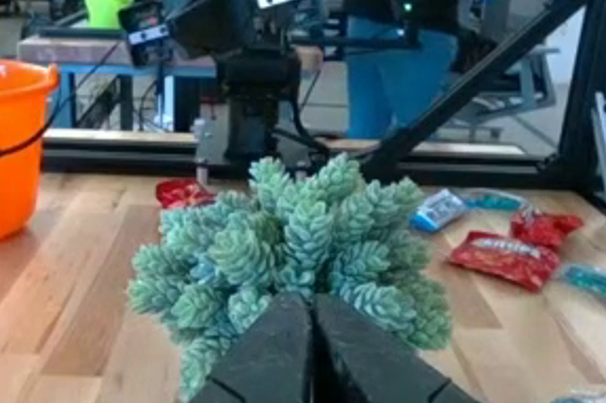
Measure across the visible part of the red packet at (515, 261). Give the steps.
Real size ~ 7.7 cm
Endpoints: (462, 243), (552, 274)
Size in pixels = sqrt((552 - 462)**2 + (274 - 243)**2) = 95 px
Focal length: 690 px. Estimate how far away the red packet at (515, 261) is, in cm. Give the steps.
Distance from the camera = focal length * real size / size in pixels = 690 * 7.7 / 95 = 55.9 cm
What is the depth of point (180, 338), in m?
0.315
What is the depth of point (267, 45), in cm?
69.6
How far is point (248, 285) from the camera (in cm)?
29.7
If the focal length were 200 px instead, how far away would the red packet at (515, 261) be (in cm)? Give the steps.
Distance from the camera = focal length * real size / size in pixels = 200 * 7.7 / 95 = 16.2 cm
